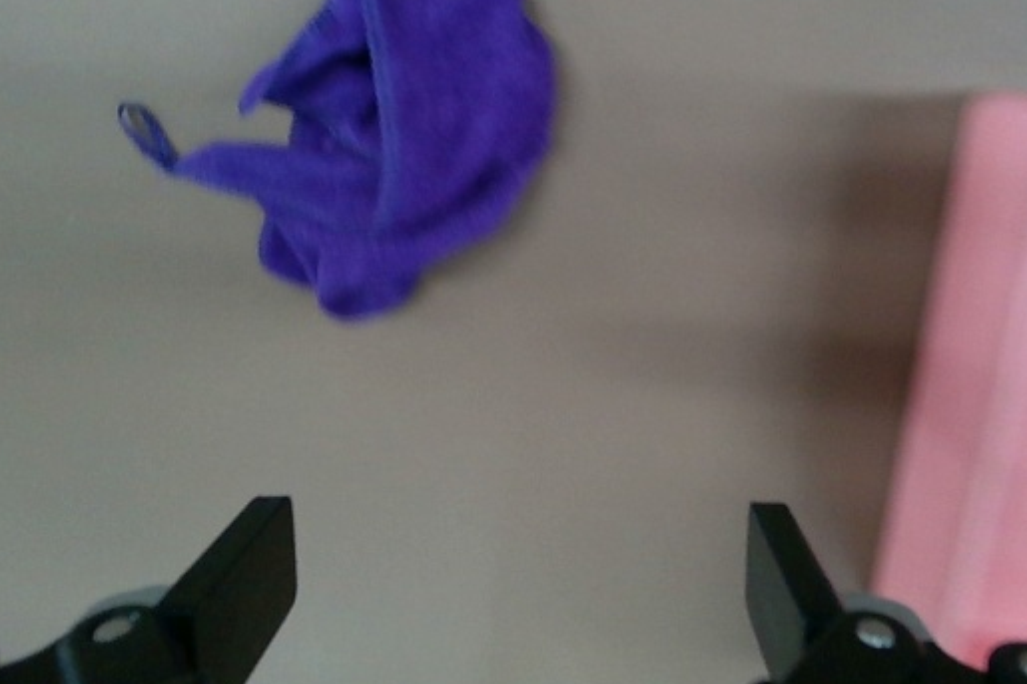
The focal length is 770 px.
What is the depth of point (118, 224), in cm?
40.1
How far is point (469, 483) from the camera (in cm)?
43.2
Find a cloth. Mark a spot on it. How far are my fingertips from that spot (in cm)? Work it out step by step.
Where the fingertips would meet: pixel (528, 517), depth: about 16.4 cm
Cloth: pixel (417, 88), depth: about 32.4 cm
Forward = object depth - fingertip depth = 32.4 - 16.4 = 16.0 cm
Right of the fingertips: about -5.7 cm
Down from the fingertips: about -12.2 cm
Straight-line distance = sqrt(forward^2 + right^2 + down^2) = sqrt(16.0^2 + (-5.7)^2 + (-12.2)^2) = 20.9 cm
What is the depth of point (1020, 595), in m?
0.426
